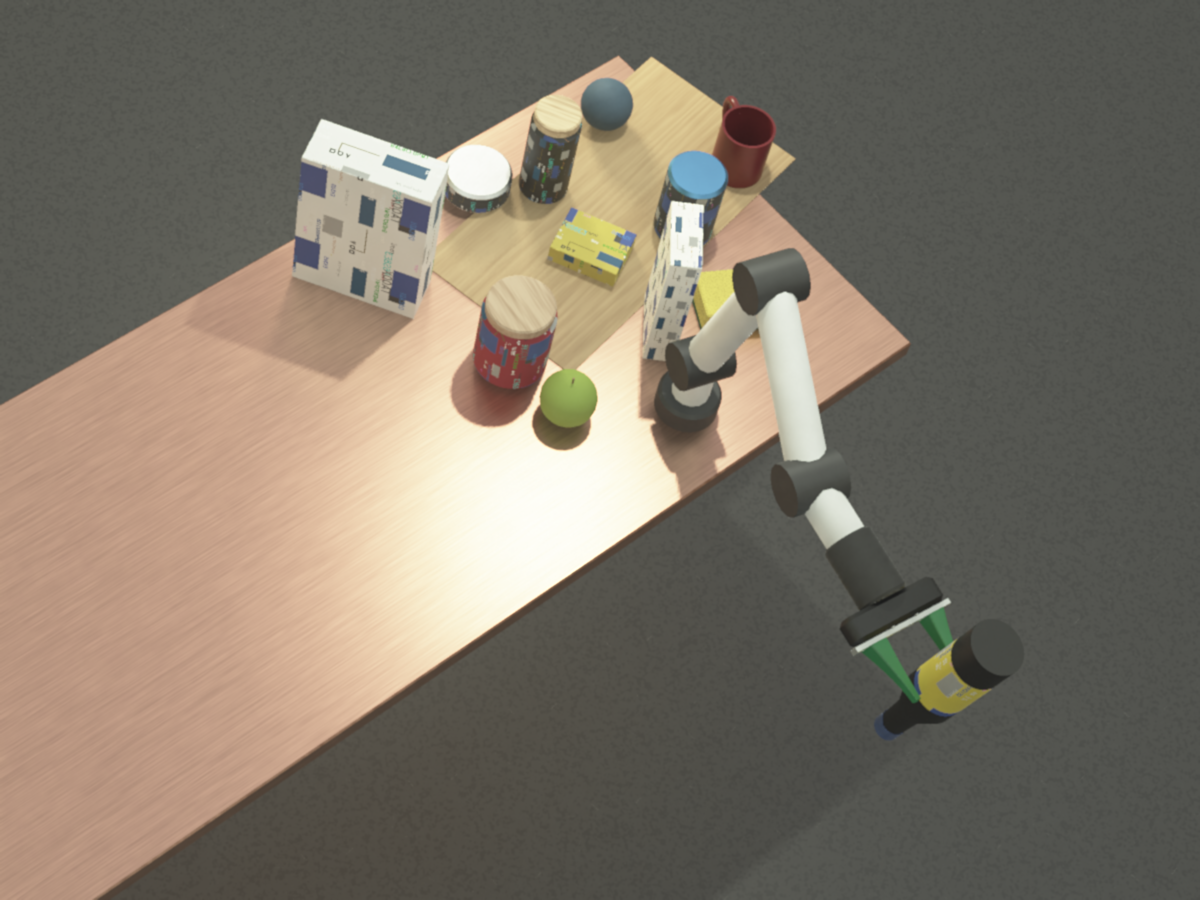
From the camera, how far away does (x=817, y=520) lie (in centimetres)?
258.0

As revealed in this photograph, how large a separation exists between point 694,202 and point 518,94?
1083 mm

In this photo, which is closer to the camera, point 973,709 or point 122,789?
point 122,789

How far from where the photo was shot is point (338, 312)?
2954mm

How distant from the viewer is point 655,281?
294.1 centimetres

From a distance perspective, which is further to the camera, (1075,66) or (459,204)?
(1075,66)

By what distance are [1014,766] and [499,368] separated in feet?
3.501

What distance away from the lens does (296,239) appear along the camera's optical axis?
290.9cm

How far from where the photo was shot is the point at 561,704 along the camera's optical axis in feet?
11.292

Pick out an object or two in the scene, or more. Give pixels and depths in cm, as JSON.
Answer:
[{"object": "ball", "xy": [606, 104], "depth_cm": 310.9}]

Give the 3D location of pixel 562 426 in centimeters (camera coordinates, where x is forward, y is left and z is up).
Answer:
(289.9, 4.3, 2.7)

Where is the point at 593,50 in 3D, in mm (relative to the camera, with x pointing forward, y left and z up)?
(4089, 11, 653)

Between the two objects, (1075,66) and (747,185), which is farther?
(1075,66)

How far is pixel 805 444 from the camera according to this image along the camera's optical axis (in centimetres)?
258.8

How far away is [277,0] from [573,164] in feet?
3.838

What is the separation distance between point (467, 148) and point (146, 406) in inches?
20.74

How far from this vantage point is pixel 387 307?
9.718ft

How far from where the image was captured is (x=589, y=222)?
3.047 meters
